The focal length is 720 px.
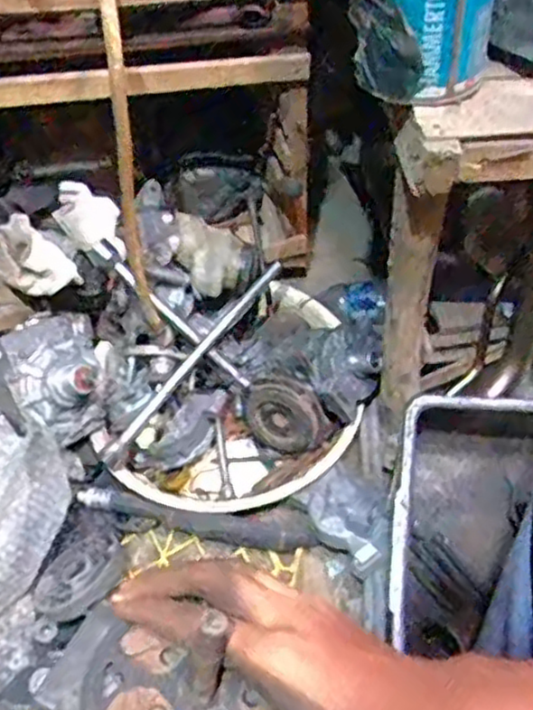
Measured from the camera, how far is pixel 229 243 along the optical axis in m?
0.98

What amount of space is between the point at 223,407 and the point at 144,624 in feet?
2.01

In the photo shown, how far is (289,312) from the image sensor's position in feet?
3.42

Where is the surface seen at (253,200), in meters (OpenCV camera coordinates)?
(-0.020, -0.234, 1.077)

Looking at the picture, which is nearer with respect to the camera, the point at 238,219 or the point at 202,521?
the point at 202,521

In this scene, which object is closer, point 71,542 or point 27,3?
point 27,3

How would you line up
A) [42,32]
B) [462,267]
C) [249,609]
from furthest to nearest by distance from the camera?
[462,267] → [42,32] → [249,609]

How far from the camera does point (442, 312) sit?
90.4 cm

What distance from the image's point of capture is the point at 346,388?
2.964ft

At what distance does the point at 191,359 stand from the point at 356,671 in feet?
2.01

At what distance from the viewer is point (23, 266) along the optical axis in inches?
36.27

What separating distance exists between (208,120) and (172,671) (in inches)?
32.55

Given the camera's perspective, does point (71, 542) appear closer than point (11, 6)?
No

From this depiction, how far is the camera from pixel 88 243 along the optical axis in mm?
928

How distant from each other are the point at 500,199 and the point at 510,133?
0.26 meters

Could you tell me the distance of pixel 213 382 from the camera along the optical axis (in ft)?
3.21

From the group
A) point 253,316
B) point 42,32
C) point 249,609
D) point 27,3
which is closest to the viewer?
point 249,609

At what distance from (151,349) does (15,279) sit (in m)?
0.20

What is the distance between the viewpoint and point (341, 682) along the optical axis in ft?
1.10

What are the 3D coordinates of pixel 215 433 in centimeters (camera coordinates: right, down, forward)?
(-6.7, 10.2, 96.9)

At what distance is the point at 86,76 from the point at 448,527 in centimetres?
64.1

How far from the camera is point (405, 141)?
0.61 metres

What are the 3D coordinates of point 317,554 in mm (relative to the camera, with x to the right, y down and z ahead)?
(62, 238, 887)
